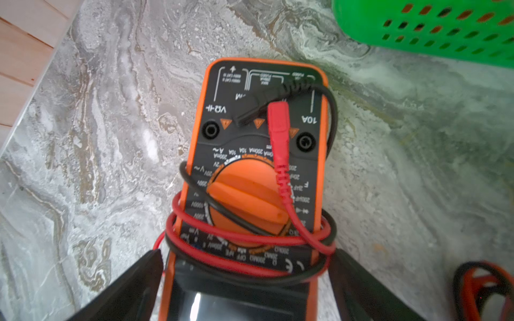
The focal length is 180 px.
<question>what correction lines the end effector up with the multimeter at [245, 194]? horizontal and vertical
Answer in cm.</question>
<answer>left 0.2 / up 3.1</answer>
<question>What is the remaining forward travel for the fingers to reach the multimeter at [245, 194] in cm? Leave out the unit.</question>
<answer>1.2</answer>
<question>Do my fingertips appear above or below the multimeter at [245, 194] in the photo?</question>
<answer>below</answer>
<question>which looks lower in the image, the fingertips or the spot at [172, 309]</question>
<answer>the spot at [172, 309]</answer>
